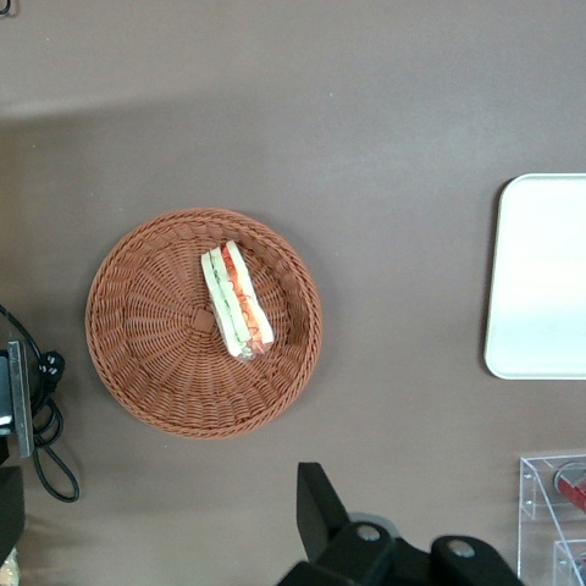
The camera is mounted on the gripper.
(1) From the viewpoint of someone looking out from the camera, is the tray at column 552, row 281 on their left or right?
Solution: right
(2) Is it false that the sandwich is bigger than the basket at column 149, row 354 in real life?
Solution: yes
(3) Photographed from the same distance, which would take up fewer pixels in the image, the sandwich or the basket at column 149, row 354?
Solution: the sandwich
